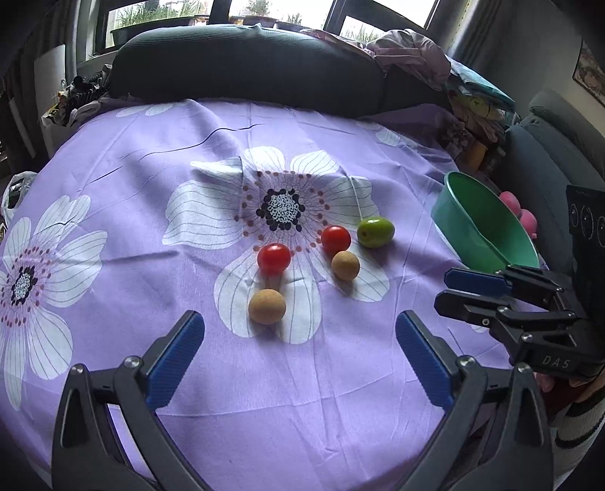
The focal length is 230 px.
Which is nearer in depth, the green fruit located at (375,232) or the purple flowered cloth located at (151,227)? purple flowered cloth
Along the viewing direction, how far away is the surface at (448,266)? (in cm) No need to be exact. 21
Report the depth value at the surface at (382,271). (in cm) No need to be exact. 23
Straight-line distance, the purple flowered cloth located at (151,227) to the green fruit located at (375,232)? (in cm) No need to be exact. 21
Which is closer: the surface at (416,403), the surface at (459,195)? surface at (416,403)
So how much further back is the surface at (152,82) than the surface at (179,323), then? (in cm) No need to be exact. 26
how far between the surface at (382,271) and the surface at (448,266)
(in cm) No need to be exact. 8
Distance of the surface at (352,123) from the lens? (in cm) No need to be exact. 49
